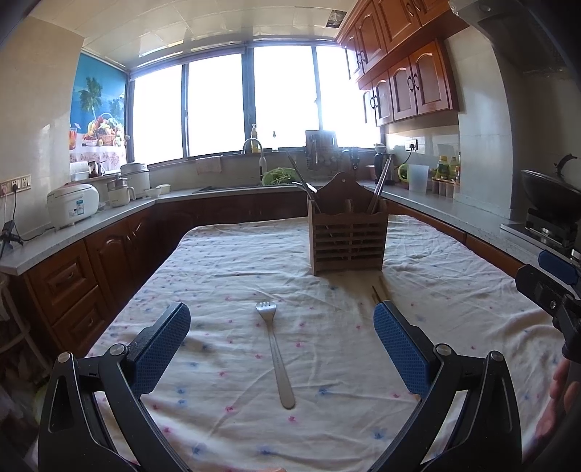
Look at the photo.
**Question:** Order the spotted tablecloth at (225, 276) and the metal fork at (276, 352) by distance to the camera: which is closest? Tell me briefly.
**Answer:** The metal fork, it seems.

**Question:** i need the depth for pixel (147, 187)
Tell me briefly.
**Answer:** It's about 1.595 metres away.

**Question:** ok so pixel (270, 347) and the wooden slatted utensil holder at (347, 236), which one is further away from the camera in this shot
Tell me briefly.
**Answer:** The wooden slatted utensil holder at (347, 236) is the farther one.

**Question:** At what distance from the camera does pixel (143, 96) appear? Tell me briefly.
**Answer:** It's about 1.730 metres away.

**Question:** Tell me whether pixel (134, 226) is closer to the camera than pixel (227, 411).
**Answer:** No

